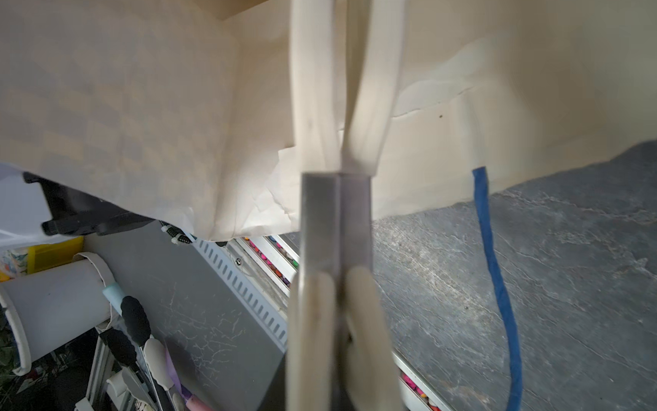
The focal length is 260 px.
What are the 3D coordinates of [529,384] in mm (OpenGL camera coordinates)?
(175, -146, -227)

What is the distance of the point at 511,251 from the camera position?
0.212 meters

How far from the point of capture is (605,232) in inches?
7.20

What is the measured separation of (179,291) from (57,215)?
0.834ft

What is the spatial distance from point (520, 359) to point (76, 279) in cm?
71.8

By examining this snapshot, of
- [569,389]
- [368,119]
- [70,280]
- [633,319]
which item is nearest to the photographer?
[368,119]

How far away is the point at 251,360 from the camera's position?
395 millimetres

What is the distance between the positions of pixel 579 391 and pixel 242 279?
36.5cm

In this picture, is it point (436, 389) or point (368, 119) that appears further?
point (436, 389)

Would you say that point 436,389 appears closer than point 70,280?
Yes

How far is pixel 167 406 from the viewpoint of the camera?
48.2 cm

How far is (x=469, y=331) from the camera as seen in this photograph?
24.1 cm

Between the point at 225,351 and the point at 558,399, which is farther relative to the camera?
the point at 225,351

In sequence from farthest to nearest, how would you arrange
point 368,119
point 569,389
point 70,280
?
1. point 70,280
2. point 569,389
3. point 368,119

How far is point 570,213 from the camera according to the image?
0.622 ft

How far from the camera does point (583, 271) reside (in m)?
0.193

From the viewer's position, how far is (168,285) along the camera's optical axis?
1.508 feet

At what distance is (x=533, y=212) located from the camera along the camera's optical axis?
200 millimetres

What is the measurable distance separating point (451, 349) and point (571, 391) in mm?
90

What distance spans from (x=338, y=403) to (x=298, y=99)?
7.2 cm

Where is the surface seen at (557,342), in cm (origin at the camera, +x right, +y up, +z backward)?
(18.6, -10.4, -21.1)

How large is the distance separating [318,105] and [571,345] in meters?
0.276

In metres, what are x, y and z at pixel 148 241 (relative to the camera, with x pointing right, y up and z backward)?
(-0.321, -0.059, -0.462)
